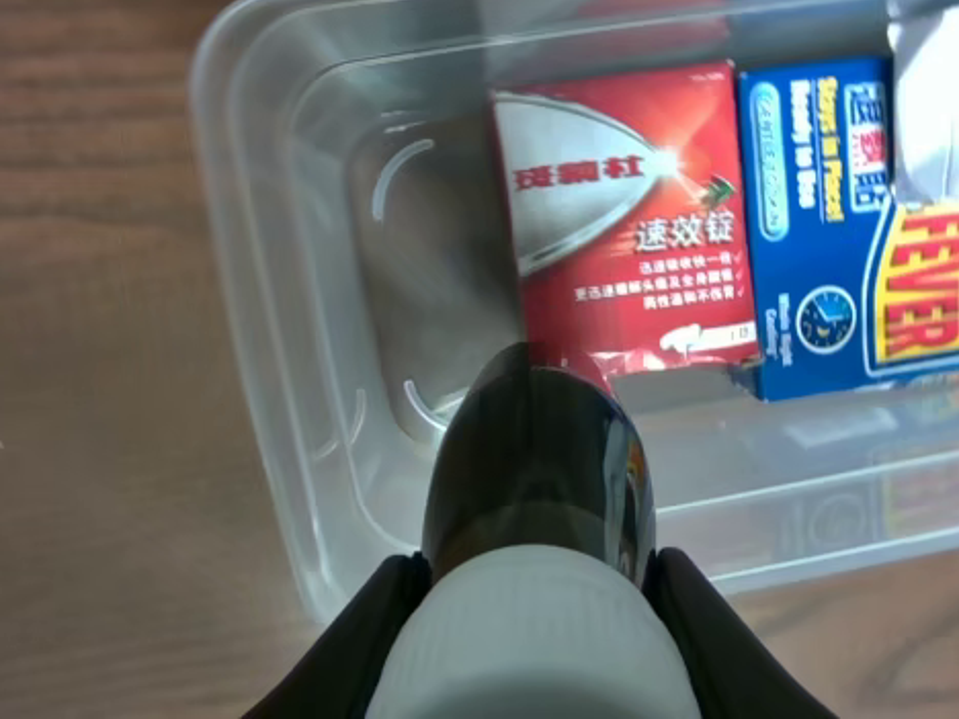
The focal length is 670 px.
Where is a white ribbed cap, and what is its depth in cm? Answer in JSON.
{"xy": [533, 638], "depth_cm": 6.1}
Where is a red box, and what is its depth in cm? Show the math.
Pixel: (619, 144)
Edges: (612, 77), (641, 371)
Size in pixels = √((641 − 612)² + (371 − 77)²) = 295 px
Physical size ≈ 8.5 cm
Distance from the camera = focal length × physical size ÷ size in pixels = 670 × 8.5 ÷ 295 = 19.3 cm
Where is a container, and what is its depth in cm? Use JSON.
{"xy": [824, 484], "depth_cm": 24.3}
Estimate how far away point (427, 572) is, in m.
0.089
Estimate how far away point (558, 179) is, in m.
0.189
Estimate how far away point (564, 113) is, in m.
0.188
